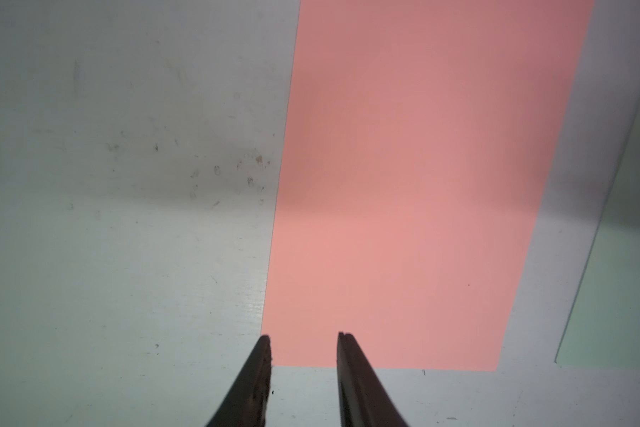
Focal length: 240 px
Forward distance along the gripper's axis, fingertips to the paper at (431, 88)? Around 121 mm
If I wanted my jaws lined up with the paper at (431, 88), how far would I slide sideways? 86 mm right
Find how much the paper at (431, 88) is above or below the end effector axis, per the wrist camera. 84 mm up
